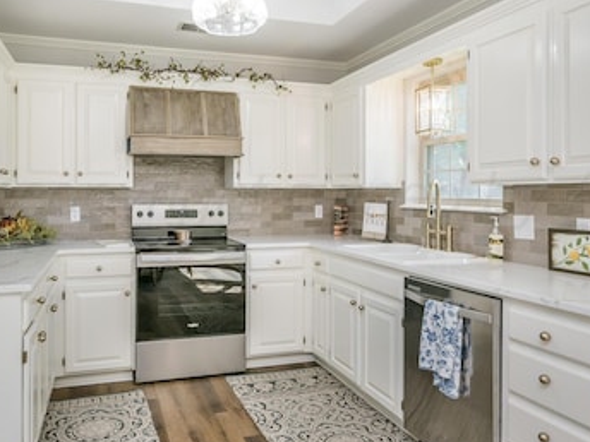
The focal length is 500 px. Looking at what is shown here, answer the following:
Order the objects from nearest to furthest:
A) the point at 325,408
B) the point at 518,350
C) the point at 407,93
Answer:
the point at 518,350 < the point at 325,408 < the point at 407,93

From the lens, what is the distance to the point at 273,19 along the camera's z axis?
3483 millimetres

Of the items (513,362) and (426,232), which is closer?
(513,362)

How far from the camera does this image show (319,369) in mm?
3834

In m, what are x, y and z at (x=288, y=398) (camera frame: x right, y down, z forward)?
(-0.05, 1.13, 3.28)

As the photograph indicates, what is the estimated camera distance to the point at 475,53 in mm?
2720

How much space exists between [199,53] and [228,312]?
2200 mm

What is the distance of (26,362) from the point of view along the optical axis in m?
2.08

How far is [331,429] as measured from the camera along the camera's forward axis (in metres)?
2.88

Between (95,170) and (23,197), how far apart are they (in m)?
0.62

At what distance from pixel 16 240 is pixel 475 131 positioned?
2998mm

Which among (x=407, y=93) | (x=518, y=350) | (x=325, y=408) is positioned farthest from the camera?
(x=407, y=93)

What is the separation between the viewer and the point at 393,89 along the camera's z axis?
382cm

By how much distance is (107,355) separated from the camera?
3.39 meters

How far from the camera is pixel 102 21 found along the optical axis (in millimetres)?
3416

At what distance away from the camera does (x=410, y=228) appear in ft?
12.5

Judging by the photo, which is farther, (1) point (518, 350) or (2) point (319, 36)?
(2) point (319, 36)

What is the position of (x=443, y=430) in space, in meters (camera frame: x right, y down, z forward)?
(0.69, 0.99, 2.50)

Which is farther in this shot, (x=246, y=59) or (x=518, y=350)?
(x=246, y=59)

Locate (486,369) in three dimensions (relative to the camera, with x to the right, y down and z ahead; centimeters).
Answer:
(80, 62, 224)

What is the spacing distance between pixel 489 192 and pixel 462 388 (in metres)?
1.33

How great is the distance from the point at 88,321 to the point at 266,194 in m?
1.84

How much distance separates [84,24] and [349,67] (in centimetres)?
240
